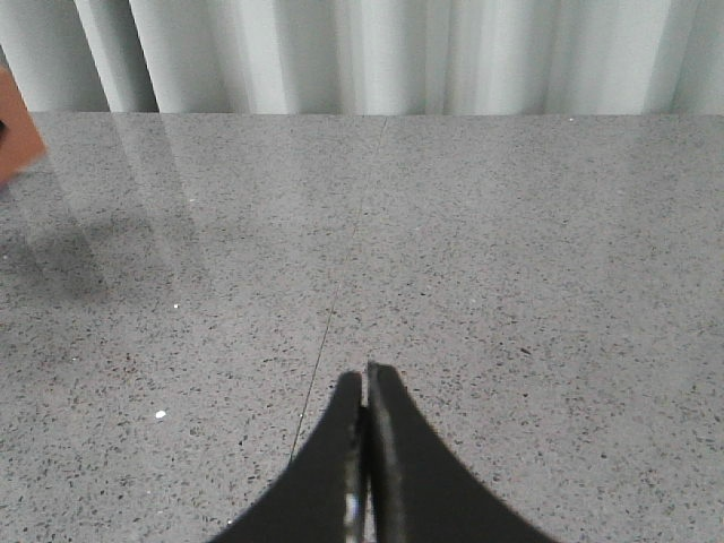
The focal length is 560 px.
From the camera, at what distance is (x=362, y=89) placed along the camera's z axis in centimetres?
64.4

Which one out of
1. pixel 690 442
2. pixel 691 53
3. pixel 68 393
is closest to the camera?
pixel 690 442

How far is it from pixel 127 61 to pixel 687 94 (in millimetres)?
642

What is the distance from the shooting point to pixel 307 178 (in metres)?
0.527

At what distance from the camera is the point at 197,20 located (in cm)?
63.8

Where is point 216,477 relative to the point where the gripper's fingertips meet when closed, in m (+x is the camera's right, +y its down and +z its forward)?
(-0.073, 0.077, 0.162)

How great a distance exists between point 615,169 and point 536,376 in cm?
27.6

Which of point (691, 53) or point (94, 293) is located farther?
point (691, 53)

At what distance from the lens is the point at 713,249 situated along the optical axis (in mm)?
406

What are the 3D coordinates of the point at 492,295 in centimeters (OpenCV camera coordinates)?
(9.1, 2.5, 37.8)

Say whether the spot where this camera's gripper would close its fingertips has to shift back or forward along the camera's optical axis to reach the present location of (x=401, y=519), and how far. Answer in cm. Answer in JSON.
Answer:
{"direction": "back", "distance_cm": 5.1}

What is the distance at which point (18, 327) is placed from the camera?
0.376 m

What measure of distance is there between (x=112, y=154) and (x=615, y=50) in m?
0.539

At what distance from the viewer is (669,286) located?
1.235ft

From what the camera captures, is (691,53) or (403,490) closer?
(403,490)

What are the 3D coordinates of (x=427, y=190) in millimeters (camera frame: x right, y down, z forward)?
(61, -61, 497)

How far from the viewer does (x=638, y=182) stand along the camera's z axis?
490mm

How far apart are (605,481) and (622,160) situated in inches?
13.77

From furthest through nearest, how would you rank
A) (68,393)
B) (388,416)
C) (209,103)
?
(209,103)
(68,393)
(388,416)

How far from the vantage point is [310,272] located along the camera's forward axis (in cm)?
40.9

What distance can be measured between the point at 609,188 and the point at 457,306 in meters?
0.209

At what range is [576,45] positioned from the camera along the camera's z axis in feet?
2.000

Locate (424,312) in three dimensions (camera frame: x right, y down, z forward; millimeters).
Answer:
(44, 36, 366)

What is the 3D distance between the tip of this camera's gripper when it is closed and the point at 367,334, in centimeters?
23.8

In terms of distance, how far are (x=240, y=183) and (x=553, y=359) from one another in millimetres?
325

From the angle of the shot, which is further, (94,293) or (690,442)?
(94,293)

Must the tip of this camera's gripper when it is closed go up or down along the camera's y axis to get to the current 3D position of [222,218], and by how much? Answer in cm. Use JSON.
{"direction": "up", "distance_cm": 6.6}
